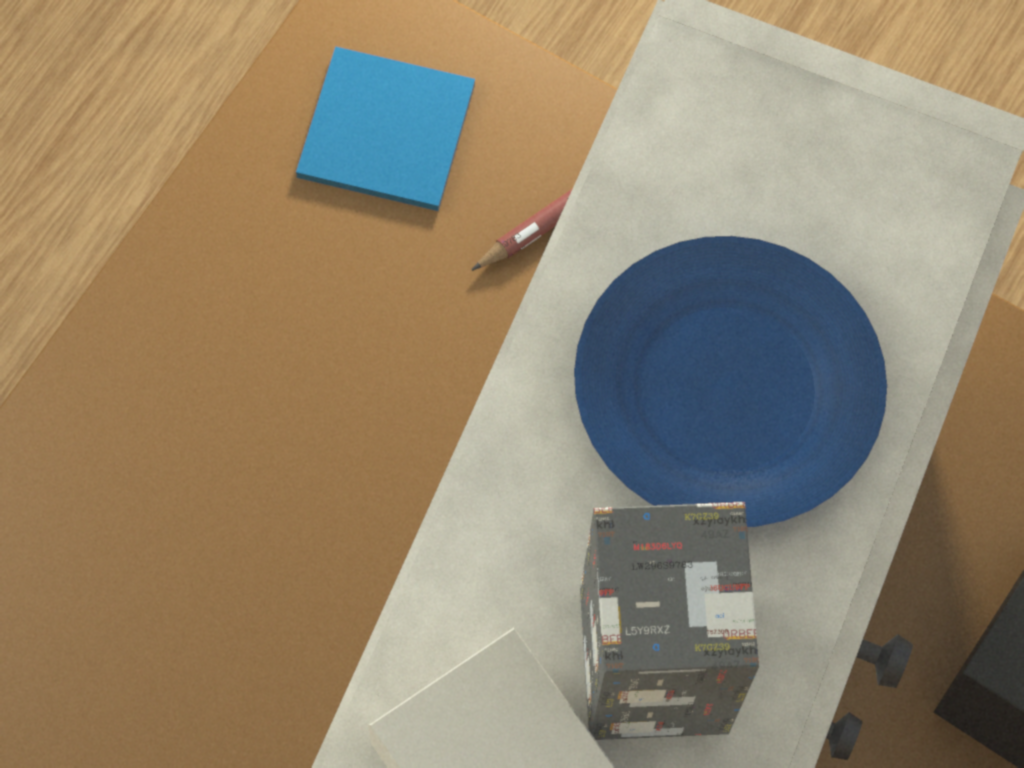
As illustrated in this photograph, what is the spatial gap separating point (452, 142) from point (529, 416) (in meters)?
0.47

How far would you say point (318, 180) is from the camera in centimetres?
162.1

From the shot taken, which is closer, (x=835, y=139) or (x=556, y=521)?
(x=556, y=521)

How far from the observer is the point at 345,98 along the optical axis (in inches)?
64.51

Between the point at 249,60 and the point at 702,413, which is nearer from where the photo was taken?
the point at 702,413

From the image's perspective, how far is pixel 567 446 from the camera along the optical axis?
3.910 ft

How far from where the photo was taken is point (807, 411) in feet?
3.93

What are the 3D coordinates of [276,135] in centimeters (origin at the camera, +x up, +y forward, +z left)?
(16.5, 163.7, 15.6)

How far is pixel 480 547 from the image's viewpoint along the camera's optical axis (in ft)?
3.85

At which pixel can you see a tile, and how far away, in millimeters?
[386,128], 1631 millimeters

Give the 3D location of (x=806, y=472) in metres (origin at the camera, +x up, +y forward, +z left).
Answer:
(-0.042, 1.177, -0.141)

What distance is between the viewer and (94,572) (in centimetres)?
152.5

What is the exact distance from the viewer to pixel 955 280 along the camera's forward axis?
1.23 meters

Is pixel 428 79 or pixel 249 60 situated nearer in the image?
pixel 428 79

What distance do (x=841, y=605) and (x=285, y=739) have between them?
1.476ft

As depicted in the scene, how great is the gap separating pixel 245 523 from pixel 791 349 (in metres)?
0.46

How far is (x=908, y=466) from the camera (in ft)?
3.98

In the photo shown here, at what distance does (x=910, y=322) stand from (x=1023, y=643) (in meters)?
0.29
